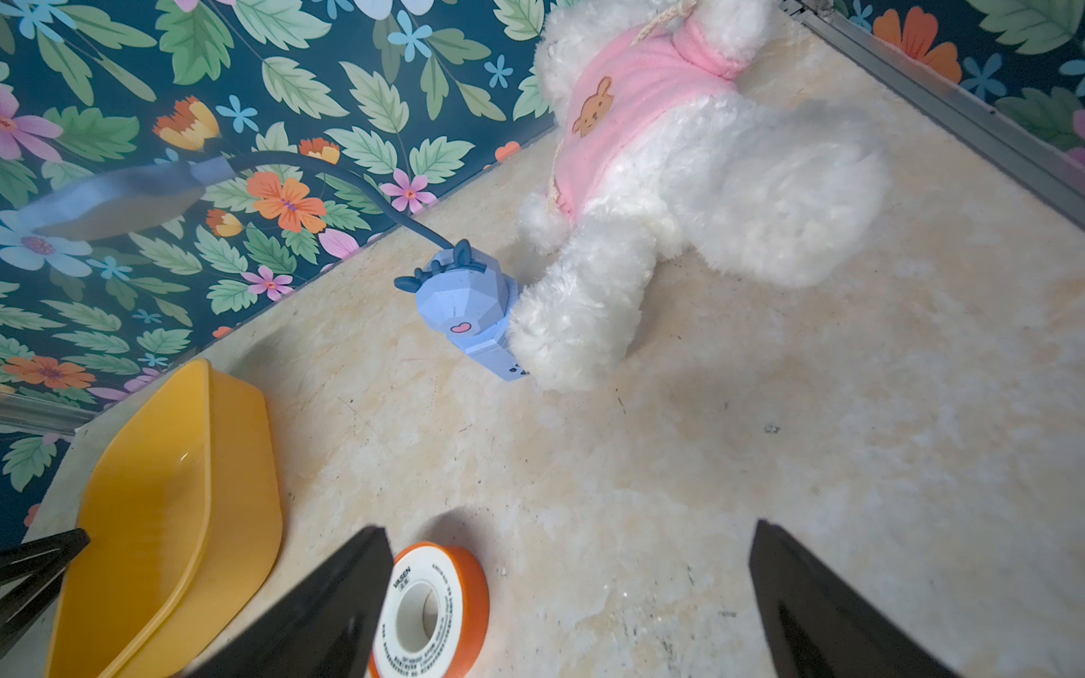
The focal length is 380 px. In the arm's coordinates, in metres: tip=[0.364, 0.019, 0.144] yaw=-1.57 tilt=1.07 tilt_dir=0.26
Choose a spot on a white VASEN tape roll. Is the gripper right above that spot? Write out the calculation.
White VASEN tape roll: pixel (416, 648)
Going straight down, the gripper lands at: (667, 565)
Offset right in the picture ~ -0.148 m
Offset up in the picture ~ -0.039 m
Picture right, in the arm's axes = (cos(yaw), sin(yaw)) = (cos(-1.57), sin(-1.57)) = (0.001, -1.000)
Picture up, in the arm's axes = (-sin(yaw), cos(yaw)) = (1.000, 0.001)
Move = offset right * picture right + offset up * picture up = -0.148 * (0.001, -1.000) + (-0.039) * (1.000, 0.001) = (-0.039, 0.148) m
Target = tip + move = (0.364, 0.019) + (-0.039, 0.148) = (0.325, 0.167) m
Length of the move = sqrt((-0.039)**2 + 0.148**2) = 0.153 m
Lined up (within 0.02 m)? 0.153 >= 0.02, so no
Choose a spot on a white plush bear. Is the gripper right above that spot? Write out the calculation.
White plush bear: pixel (680, 168)
Going straight down, the gripper lands at: (667, 565)
Offset right in the picture ~ 0.048 m
Offset up in the picture ~ 0.156 m
Picture right, in the arm's axes = (cos(yaw), sin(yaw)) = (cos(-1.57), sin(-1.57)) = (0.001, -1.000)
Picture up, in the arm's axes = (-sin(yaw), cos(yaw)) = (1.000, 0.001)
Move = offset right * picture right + offset up * picture up = 0.048 * (0.001, -1.000) + 0.156 * (1.000, 0.001) = (0.156, -0.048) m
Target = tip + move = (0.364, 0.019) + (0.156, -0.048) = (0.520, -0.029) m
Length of the move = sqrt(0.156**2 + (-0.048)**2) = 0.163 m
Lined up (within 0.02 m)? 0.163 >= 0.02, so no
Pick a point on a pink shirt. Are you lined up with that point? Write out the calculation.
Pink shirt: pixel (642, 78)
Going straight down, the gripper lands at: (667, 565)
Offset right in the picture ~ 0.039 m, after correcting for the viewing angle (in raw pixels, the point is left of the landing spot)
Offset up in the picture ~ 0.234 m
Picture right, in the arm's axes = (cos(yaw), sin(yaw)) = (cos(-1.57), sin(-1.57)) = (0.001, -1.000)
Picture up, in the arm's axes = (-sin(yaw), cos(yaw)) = (1.000, 0.001)
Move = offset right * picture right + offset up * picture up = 0.039 * (0.001, -1.000) + 0.234 * (1.000, 0.001) = (0.234, -0.039) m
Target = tip + move = (0.364, 0.019) + (0.234, -0.039) = (0.598, -0.020) m
Length of the move = sqrt(0.234**2 + (-0.039)**2) = 0.237 m
Lined up (within 0.02 m)? 0.237 >= 0.02, so no
